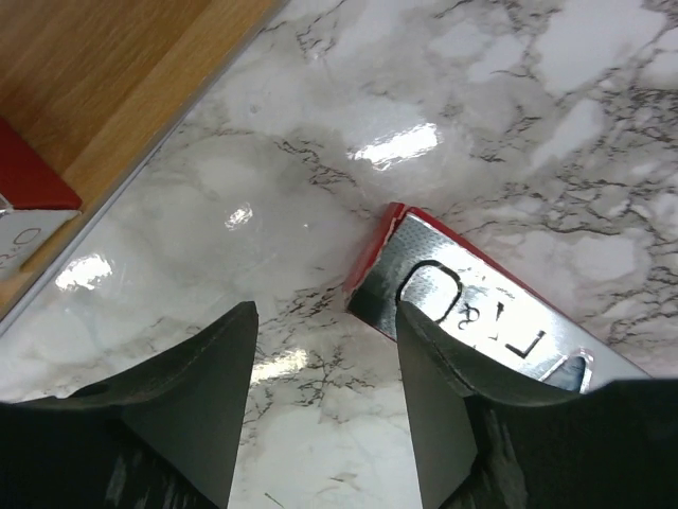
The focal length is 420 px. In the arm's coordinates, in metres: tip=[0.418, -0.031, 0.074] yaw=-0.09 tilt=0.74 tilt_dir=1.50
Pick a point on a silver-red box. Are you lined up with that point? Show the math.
Silver-red box: pixel (477, 308)
Spot straight below the gripper: (331, 281)
Error right in the image: about 0.060 m
Error up in the image: about -0.004 m
Image right, in the arm's axes = (cos(yaw), sin(yaw)) = (cos(-0.09), sin(-0.09)) = (0.996, -0.090)
Image up, in the arm's axes = (-sin(yaw), cos(yaw)) = (0.090, 0.996)
Move = error right * image right + error up * image up = 0.060 * (0.996, -0.090) + (-0.004) * (0.090, 0.996) = (0.059, -0.009) m
Target = tip + move = (0.418, -0.031) + (0.059, -0.009) = (0.477, -0.040) m
Distance to move = sqrt(0.059^2 + (-0.009)^2) = 0.060 m
Lined up (within 0.02 m)? 0.060 >= 0.02, so no
